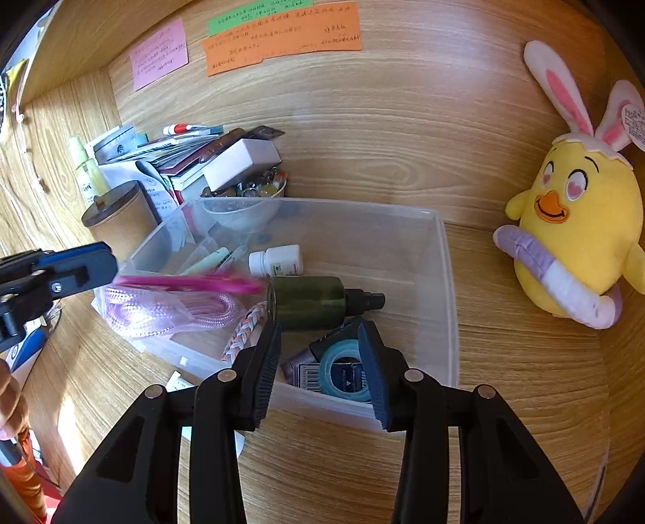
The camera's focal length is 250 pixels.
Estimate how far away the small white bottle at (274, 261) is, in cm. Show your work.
True size ≈ 5.1 cm
Edge pixels: (249, 264), (301, 259)
Size in pixels = √((301 − 249)² + (264 − 259)²) = 52 px
Distance from the camera = focal length × true size / size in pixels = 250 × 5.1 / 52 = 24.5 cm
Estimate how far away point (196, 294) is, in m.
0.162
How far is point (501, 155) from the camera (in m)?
0.207
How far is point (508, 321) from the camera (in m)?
0.180
